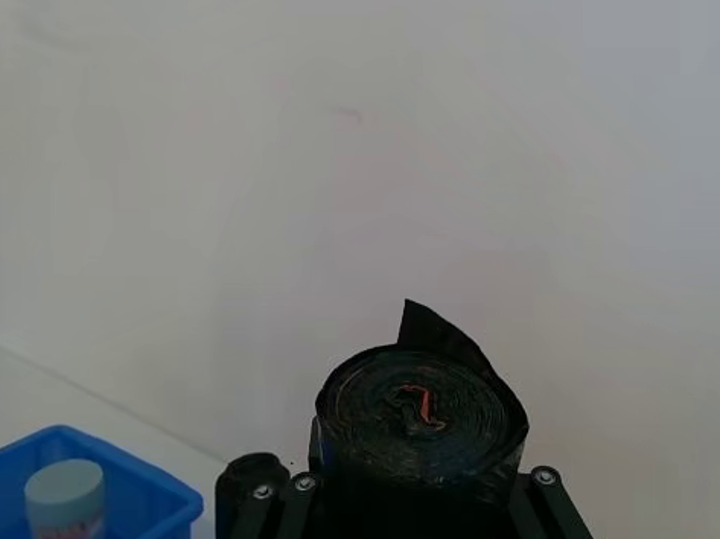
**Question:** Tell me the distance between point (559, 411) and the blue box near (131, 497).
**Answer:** I'd say 32.6cm.

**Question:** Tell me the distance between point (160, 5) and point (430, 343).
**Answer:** I'd say 47.4cm.

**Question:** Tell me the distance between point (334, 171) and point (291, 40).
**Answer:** I'd say 10.3cm.

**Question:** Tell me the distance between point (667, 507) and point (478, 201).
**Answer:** I'd say 22.4cm.

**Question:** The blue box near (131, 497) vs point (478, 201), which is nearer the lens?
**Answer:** Going with point (478, 201).

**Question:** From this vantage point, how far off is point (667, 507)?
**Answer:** Its depth is about 36.7cm.

